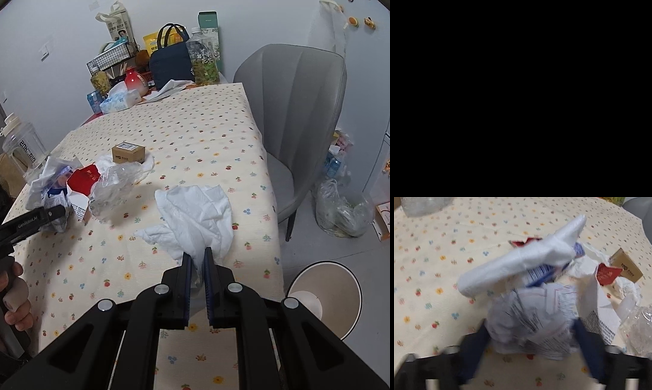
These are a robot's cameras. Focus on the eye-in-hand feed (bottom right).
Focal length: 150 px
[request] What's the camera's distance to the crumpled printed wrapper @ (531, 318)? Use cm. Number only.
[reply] 9.8
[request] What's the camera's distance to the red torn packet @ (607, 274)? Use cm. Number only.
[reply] 15.0
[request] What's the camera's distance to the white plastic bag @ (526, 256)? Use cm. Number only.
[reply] 8.5
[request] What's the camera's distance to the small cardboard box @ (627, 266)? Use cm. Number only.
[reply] 17.7
